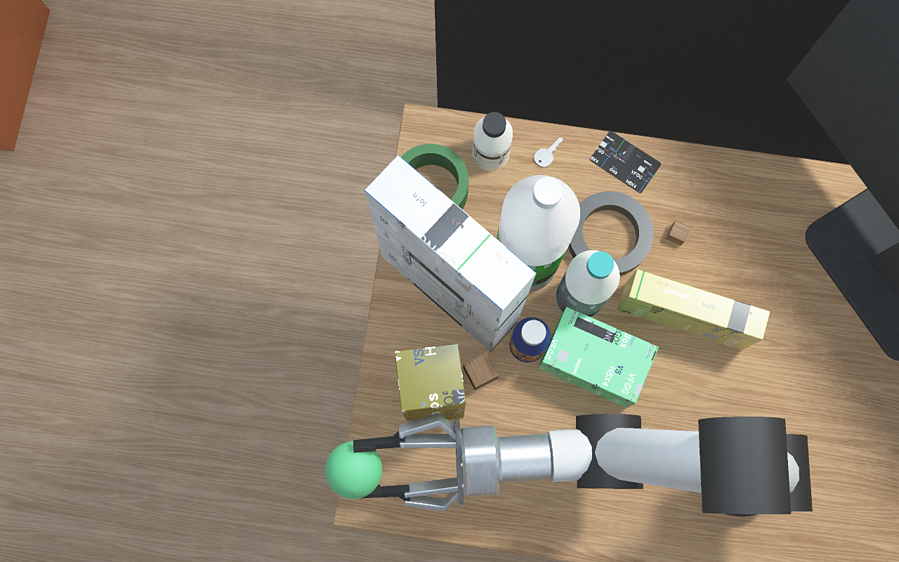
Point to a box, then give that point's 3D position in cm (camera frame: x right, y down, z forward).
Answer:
(598, 357), at (18.8, 9.7, 123.0)

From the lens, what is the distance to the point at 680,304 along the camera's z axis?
1221mm

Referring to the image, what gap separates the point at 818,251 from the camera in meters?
1.318

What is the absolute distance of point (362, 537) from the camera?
211.5 centimetres

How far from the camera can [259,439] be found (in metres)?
2.160

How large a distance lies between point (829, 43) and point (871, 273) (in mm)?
327

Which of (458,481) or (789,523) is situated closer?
(458,481)

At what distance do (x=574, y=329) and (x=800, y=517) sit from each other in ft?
1.246

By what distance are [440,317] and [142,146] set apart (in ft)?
4.204

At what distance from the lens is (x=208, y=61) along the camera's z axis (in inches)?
92.69

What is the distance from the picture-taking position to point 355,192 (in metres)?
2.283

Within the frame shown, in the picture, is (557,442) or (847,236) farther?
(847,236)

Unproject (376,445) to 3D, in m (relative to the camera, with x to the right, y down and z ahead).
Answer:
(-0.084, 0.187, 1.115)

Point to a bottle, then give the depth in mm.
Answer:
[539, 224], 1058 mm

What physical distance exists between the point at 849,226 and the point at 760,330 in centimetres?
23.6

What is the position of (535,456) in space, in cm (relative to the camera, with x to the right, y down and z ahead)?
(9.9, 20.2, 112.2)

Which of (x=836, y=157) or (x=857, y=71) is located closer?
(x=857, y=71)

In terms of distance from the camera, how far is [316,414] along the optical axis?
2.172 meters

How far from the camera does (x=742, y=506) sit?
844mm
